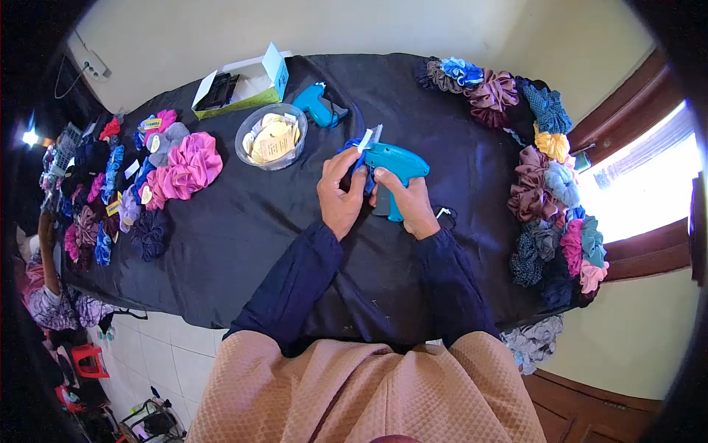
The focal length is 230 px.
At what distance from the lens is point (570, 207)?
0.342 meters

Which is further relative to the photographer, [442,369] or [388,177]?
[388,177]

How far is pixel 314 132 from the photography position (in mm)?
446

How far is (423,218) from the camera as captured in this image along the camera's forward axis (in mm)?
336

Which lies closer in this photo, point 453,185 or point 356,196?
point 356,196

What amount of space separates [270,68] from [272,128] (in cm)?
14.6

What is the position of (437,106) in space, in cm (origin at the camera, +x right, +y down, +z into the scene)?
(19.2, -30.2, 47.9)

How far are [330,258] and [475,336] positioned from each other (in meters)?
0.263

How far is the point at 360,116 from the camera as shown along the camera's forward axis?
0.450 m

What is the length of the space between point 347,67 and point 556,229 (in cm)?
64.4

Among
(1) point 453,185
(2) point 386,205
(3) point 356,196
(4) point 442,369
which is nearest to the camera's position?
(4) point 442,369

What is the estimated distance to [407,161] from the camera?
33.0 cm

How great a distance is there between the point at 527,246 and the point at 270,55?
68.4cm

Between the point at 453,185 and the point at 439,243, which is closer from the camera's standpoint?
the point at 439,243

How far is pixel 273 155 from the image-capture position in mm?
402

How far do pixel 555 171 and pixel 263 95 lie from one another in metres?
0.664

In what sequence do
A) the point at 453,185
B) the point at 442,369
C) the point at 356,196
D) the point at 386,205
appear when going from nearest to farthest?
the point at 442,369 → the point at 356,196 → the point at 386,205 → the point at 453,185

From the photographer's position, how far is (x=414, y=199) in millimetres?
332

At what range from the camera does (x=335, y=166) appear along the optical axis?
0.339m

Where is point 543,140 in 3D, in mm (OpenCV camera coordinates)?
(433, -207, 373)

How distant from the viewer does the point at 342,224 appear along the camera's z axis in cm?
34.4

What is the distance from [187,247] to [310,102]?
0.418m

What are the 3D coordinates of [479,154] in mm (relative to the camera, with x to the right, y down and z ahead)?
(275, -171, 450)
